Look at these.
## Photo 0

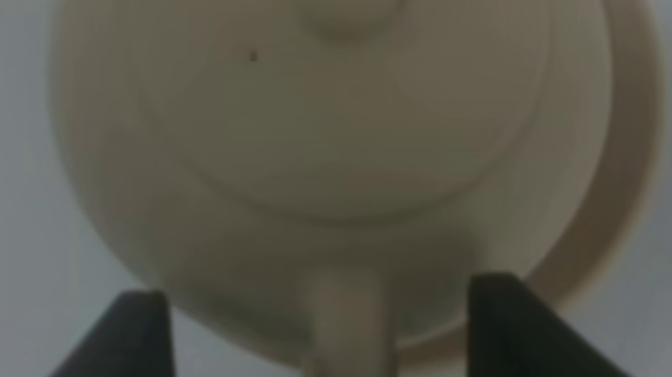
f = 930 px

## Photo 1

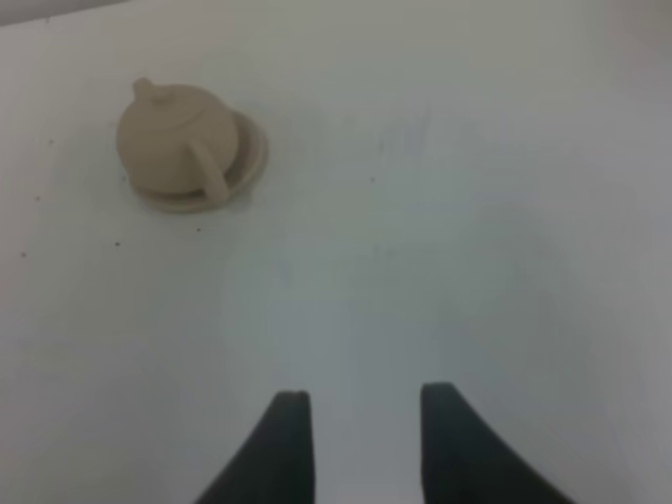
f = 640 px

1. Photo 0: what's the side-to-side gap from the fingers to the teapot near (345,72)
Right: 1 cm
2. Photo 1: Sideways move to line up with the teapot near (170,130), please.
Left: 11 cm
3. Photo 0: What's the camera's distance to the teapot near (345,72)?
Roughly 16 cm
